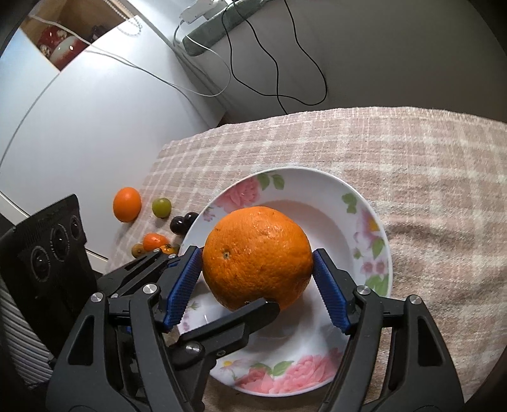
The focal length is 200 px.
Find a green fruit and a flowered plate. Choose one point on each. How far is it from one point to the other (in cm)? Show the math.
Green fruit: at (161, 206), depth ≈ 27.5 cm
Flowered plate: at (294, 355), depth ≈ 9.6 cm
Gap across the image ≈ 19.4 cm
Depth gap = 27.5 − 9.6 = 17.9 cm
Distance = √(gap across the image² + depth gap²) = √(19.4² + 17.9²) = 26.4 cm
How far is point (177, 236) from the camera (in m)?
0.249
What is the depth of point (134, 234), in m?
0.323
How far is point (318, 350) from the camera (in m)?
0.089
